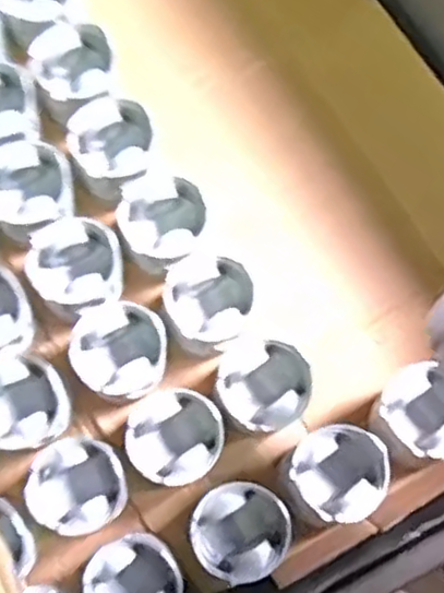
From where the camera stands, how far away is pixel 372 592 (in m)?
0.53

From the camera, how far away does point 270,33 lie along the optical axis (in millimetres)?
928

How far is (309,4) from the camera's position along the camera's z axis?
93.9cm

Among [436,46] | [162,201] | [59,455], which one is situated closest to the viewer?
[59,455]

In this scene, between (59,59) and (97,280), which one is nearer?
(97,280)

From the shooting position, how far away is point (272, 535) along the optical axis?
29.29 inches

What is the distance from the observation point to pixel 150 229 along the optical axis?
0.82 metres

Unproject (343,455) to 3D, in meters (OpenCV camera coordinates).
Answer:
(0.121, 0.163, 0.768)

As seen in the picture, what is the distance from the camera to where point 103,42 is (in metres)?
0.85

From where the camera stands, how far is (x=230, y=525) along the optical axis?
74.1 cm

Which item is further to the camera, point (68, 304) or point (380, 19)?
point (380, 19)

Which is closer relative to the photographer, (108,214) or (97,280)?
(97,280)

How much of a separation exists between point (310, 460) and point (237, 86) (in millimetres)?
432

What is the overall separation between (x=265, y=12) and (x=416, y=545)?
65.2 cm

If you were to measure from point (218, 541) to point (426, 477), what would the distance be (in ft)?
0.73

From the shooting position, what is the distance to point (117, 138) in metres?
0.84

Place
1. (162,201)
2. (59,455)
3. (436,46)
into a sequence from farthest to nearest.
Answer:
(436,46)
(162,201)
(59,455)

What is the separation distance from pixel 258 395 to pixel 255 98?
1.139 ft

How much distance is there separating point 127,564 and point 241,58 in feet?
1.90

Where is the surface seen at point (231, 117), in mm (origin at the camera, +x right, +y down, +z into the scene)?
(9, -200, 875)

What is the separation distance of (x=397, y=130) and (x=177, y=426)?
1.371ft

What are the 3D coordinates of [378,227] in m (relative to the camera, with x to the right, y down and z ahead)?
(0.171, -0.074, 0.864)

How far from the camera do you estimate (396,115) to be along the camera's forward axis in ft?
2.92
